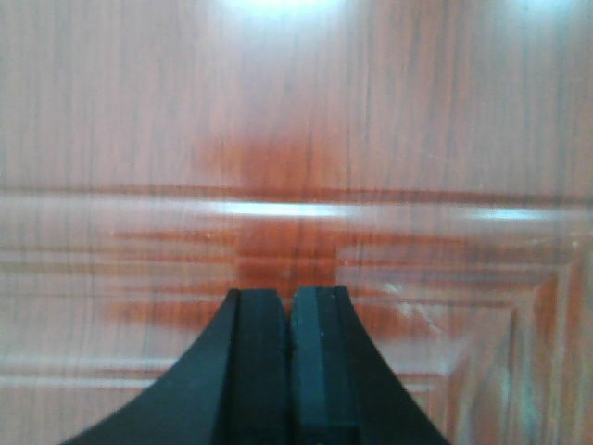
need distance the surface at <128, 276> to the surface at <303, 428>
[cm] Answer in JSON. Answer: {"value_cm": 8.8}
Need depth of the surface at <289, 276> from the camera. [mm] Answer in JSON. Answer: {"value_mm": 142}
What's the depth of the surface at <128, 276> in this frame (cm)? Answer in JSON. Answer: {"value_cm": 14.3}
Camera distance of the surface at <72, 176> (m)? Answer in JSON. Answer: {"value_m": 0.140}
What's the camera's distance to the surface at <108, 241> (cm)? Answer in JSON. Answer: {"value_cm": 14.2}
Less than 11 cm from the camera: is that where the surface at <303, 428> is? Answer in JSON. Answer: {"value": true}
